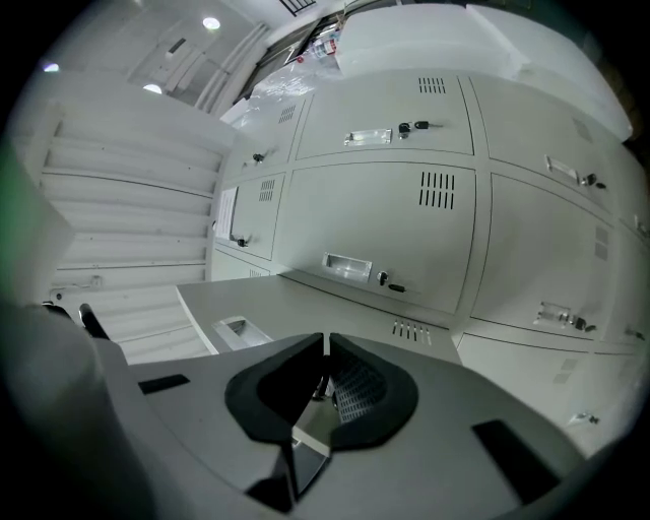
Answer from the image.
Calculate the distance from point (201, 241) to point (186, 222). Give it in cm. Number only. 25.8
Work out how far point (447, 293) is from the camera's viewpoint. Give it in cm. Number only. 22.1
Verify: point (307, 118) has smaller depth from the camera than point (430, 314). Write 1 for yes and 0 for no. 0
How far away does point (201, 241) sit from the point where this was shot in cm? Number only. 138.7
